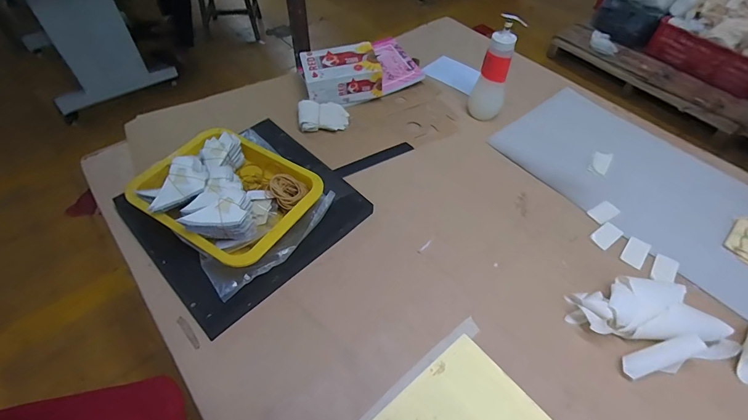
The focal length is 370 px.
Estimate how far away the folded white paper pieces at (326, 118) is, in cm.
75.4
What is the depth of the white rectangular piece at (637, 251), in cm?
59.5
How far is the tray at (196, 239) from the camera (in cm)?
57.3
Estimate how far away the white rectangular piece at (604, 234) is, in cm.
60.9
